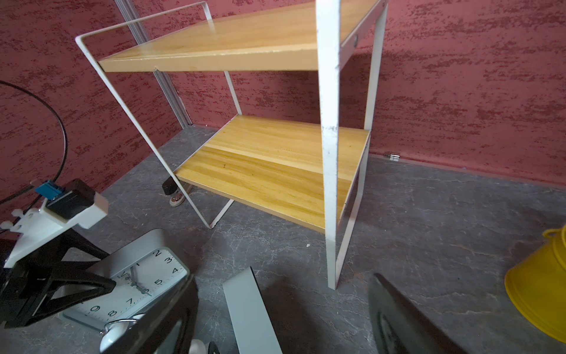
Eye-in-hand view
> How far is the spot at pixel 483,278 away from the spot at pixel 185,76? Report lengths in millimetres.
The actual distance between the spot at pixel 483,278 and the spot at pixel 185,76 is close to 915 millimeters.
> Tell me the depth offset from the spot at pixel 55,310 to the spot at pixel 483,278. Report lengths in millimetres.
Taking the spot at pixel 55,310 as the reference, the spot at pixel 483,278 is farther away by 72 millimeters.
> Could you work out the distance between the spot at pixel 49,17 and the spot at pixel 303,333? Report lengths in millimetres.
Between the spot at pixel 49,17 and the spot at pixel 303,333, the distance is 886 millimeters.
